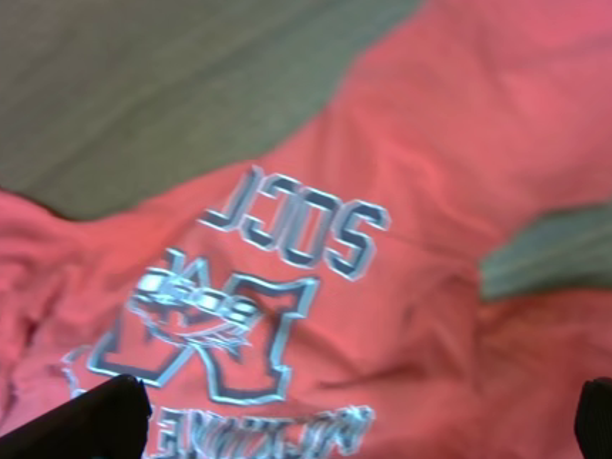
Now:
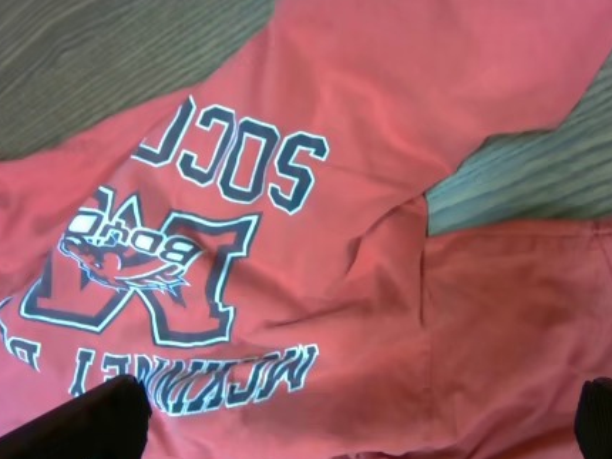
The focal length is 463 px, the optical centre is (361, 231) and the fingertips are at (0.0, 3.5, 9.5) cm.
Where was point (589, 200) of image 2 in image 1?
out of view
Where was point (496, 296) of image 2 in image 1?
[551, 364]
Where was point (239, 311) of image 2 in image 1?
[295, 371]
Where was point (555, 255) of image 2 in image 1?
[610, 325]
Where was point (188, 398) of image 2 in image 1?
[241, 456]
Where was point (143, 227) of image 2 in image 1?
[207, 287]
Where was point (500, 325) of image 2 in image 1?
[555, 394]
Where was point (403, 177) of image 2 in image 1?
[457, 246]
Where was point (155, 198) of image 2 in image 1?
[220, 261]
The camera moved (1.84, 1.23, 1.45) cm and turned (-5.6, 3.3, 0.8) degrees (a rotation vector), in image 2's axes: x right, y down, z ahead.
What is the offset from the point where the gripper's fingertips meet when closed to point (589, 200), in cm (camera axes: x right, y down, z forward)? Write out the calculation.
In image 1: out of view, so can't triangulate
Depth ≈ 25.7 cm
Right of the camera ≈ 12.8 cm
Down from the camera ≈ -1.8 cm
Offset = (right, down, depth) - fingertips = (12.8, -1.8, 25.7) - (0.0, 3.5, 9.5) = (12.8, -5.3, 16.2) cm
Between the fingers? no
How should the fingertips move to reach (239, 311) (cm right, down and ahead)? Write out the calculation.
In image 1: (295, 371)
Lens distortion: small
With the camera's turn undone = (295, 371) rotated by (5.6, -3.3, -0.8) degrees = (271, 325)
Shift in x = 271 - 239 = 32 px
Pixels from centre = 271 - 361 = -90 px
Depth = (focal length × move right - pixels from centre × move ahead) / shift = (463 × 1.84 - (-90) × 1.45) / 32 = (851.92 - (-130.5)) / 32 = 982.42 / 32 = 30.7 cm
Right of the camera = (x - centre x) × depth / focal length = (239 - 361) × 30.7 / 463 = -8.1 cm
Down from the camera = (y - centre y) × depth / focal length = (311 - 231) × 30.7 / 463 = 5.3 cm
Offset = (right, down, depth) - fingertips = (-8.1, 5.3, 30.7) - (0.0, 3.5, 9.5) = (-8.1, 1.8, 21.2) cm
Between the fingers? no
